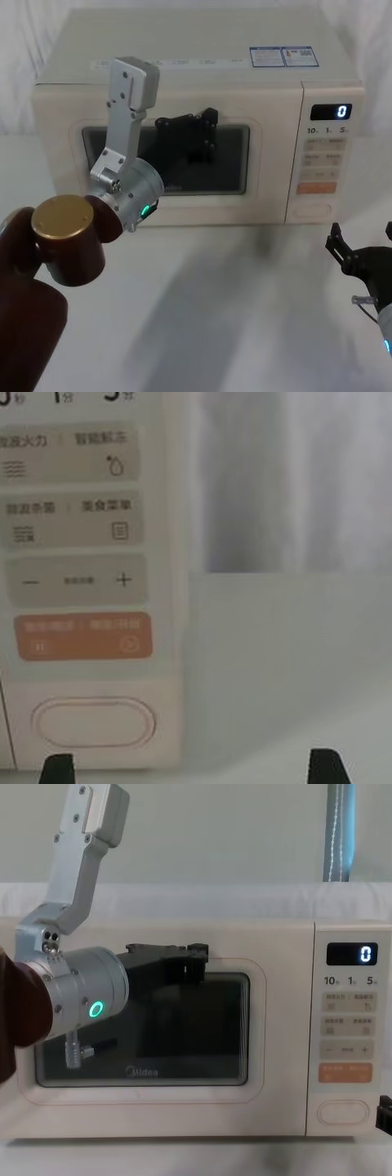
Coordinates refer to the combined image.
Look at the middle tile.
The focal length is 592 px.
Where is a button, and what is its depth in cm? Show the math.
Position in the image: (92, 721)
Edge pixels: (33, 723), (154, 723)
Apparent span = 154 - 33 = 121 px
True span ≈ 5.6 cm
Depth = focal length × true span / apparent span = 592 × 5.6 / 121 = 27.4 cm
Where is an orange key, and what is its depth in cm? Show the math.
Position in the image: (83, 638)
Edge pixels: (15, 636), (151, 636)
Apparent span = 151 - 15 = 136 px
True span ≈ 5.9 cm
Depth = focal length × true span / apparent span = 592 × 5.9 / 136 = 25.7 cm
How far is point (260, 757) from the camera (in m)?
0.309
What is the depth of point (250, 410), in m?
0.541
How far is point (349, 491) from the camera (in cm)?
56.8
